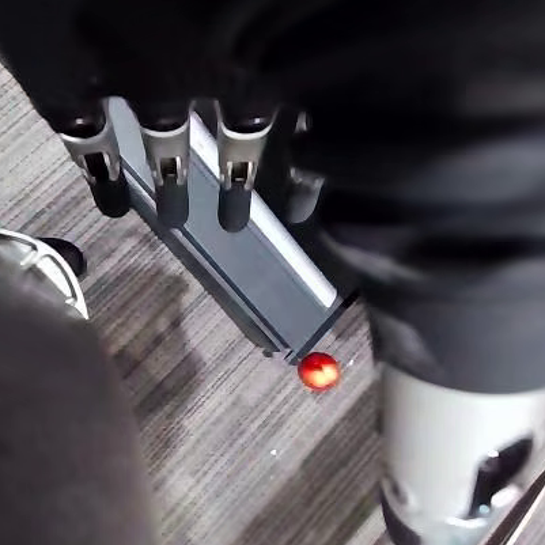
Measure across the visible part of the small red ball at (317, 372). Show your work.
Physical size ≈ 6.2 cm
Edges: (304, 386), (333, 357)
Apparent size = sqrt((333 - 304)^2 + (386 - 357)^2) = 41 px
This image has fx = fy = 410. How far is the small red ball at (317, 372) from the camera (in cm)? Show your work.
Distance = focal length * physical size / apparent size = 410 * 6.2 / 41 = 62.0 cm
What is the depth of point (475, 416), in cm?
7.8
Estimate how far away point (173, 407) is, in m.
0.626
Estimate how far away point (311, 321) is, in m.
0.504
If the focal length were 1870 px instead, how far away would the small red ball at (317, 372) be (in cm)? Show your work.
Distance = focal length * physical size / apparent size = 1870 * 6.2 / 41 = 282.8 cm
